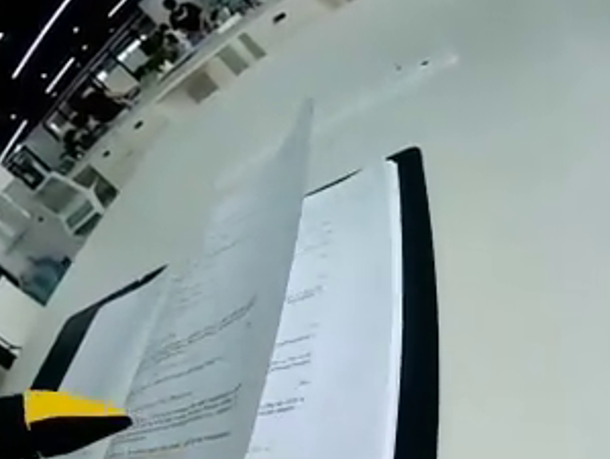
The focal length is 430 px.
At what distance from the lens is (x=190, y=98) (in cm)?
287.1

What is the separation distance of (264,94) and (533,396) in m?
0.637

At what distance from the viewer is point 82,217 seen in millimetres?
3126

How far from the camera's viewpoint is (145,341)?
308 millimetres

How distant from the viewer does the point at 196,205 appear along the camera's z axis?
487mm

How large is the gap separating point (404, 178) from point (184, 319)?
0.178 meters

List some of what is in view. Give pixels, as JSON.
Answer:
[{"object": "printed page", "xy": [219, 315]}]

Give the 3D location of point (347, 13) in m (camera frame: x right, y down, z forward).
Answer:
(0.103, -0.439, 0.796)

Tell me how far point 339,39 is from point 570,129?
518mm

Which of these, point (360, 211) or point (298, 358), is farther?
point (360, 211)

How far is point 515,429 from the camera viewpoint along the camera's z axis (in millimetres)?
122

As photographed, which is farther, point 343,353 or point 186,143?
point 186,143

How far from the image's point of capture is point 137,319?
1.169ft

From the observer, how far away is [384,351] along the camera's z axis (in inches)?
6.80

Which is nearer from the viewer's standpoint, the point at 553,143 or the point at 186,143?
the point at 553,143

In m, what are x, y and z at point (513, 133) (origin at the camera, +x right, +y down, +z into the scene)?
(0.126, -0.061, 0.235)

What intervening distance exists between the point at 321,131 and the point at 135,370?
0.272m

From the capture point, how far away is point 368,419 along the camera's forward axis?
0.150 metres
